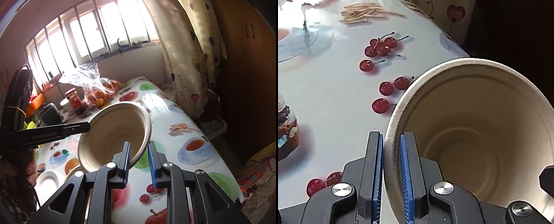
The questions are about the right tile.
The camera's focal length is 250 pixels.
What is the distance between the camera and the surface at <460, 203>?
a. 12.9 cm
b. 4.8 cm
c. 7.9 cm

c.

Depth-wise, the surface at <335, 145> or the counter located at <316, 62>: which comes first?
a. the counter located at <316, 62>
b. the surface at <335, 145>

b.

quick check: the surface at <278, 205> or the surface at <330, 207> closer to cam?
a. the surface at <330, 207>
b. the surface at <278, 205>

a.

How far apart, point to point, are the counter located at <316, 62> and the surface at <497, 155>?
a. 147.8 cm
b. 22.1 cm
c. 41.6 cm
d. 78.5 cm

b.

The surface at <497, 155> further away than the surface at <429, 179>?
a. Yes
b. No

a.

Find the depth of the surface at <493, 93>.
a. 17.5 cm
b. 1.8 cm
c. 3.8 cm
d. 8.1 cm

a.

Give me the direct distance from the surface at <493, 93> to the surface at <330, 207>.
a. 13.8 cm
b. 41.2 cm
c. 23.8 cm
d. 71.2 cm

a.

